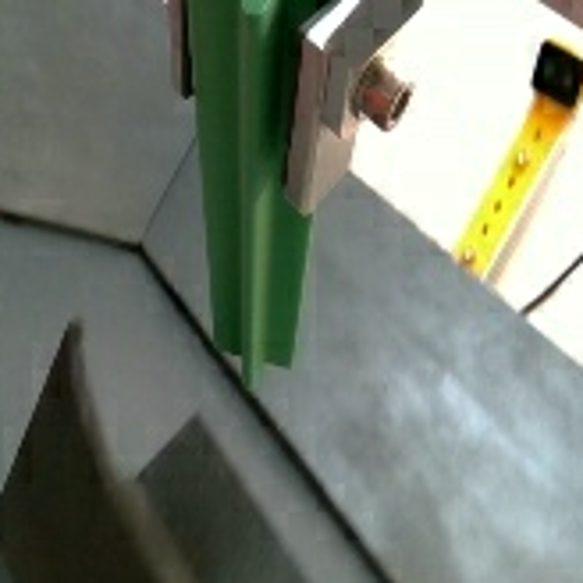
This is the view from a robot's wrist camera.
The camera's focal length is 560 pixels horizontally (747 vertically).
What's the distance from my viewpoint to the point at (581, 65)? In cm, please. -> 48.0 centimetres
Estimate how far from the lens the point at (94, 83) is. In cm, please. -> 46.6 centimetres
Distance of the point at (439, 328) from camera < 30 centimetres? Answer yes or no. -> No
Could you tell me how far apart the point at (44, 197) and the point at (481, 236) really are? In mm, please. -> 395 millimetres
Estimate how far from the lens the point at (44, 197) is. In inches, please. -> 16.4 inches
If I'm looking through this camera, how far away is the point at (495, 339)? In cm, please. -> 45.7 centimetres
